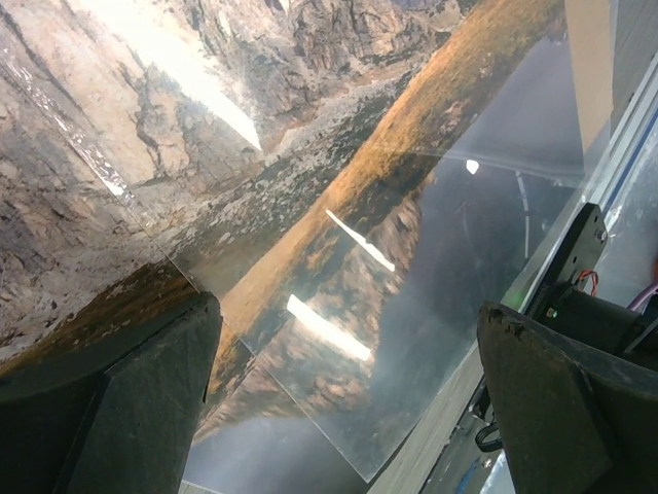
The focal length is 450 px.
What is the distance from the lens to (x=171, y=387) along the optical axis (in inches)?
4.42

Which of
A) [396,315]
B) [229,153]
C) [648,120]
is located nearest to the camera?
[229,153]

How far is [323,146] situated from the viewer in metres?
0.164

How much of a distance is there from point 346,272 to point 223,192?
0.069m

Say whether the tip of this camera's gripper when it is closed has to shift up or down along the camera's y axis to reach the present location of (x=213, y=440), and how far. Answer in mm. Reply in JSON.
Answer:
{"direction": "down", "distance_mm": 56}

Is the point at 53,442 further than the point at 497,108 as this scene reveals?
No

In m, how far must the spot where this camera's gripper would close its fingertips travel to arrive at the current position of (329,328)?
0.050

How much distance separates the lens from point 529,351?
0.099 metres

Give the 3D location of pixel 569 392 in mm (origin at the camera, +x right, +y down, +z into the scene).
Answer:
(45, 27, 81)

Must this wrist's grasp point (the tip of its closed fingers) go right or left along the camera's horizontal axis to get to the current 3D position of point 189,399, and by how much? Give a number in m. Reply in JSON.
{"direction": "left", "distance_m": 0.044}

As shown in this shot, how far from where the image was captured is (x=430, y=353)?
0.259 meters

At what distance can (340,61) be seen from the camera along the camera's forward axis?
6.20 inches

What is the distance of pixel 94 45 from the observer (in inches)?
4.37

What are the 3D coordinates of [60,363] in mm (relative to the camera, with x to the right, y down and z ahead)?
(-51, 22, 87)

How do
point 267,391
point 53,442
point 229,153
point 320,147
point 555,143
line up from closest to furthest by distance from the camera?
point 53,442 < point 229,153 < point 320,147 < point 267,391 < point 555,143

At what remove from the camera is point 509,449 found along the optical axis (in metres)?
0.112

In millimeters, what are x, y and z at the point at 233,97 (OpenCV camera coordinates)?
(-29, -46, 137)

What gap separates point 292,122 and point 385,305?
10.4cm

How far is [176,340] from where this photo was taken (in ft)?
0.376

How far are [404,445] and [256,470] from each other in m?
0.121

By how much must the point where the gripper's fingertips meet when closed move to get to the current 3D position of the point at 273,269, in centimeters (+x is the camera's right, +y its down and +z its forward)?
(-2.5, -1.0, 1.8)

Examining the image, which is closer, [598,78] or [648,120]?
[598,78]

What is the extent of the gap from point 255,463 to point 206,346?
82mm

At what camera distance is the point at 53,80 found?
0.108 meters

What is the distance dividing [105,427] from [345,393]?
0.150 m

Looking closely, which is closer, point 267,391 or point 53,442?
point 53,442

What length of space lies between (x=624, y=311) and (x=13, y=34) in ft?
1.232
